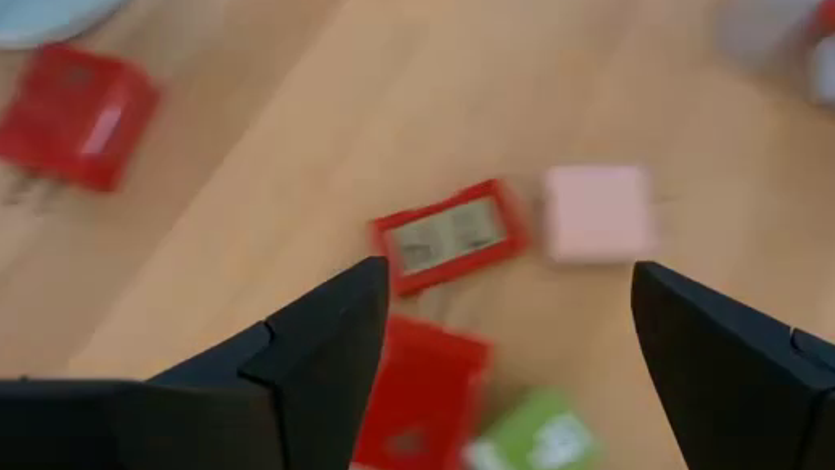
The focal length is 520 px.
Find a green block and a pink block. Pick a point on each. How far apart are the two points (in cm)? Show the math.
Green block: at (533, 435), depth ≈ 18.7 cm
Pink block: at (599, 211), depth ≈ 22.4 cm
Offset in the image plane ≈ 8.6 cm
Depth offset = 22.4 - 18.7 = 3.7 cm
Total distance = sqrt(offset in the image plane^2 + depth offset^2) = sqrt(8.6^2 + 3.7^2) = 9.4 cm
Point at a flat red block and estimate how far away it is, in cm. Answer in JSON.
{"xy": [451, 235], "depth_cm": 22.9}
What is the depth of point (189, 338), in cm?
21.7
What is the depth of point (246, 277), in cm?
22.7
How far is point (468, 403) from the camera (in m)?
0.19
